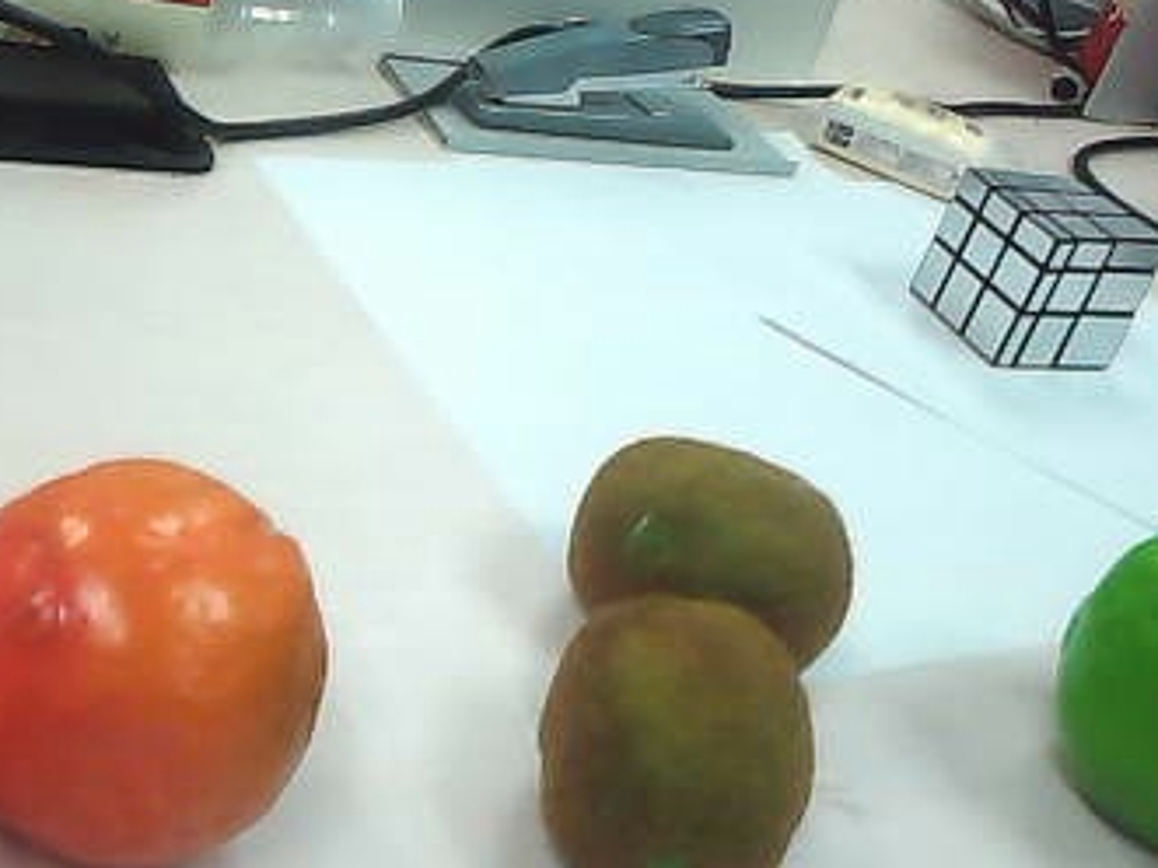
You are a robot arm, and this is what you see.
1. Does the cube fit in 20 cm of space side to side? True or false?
True
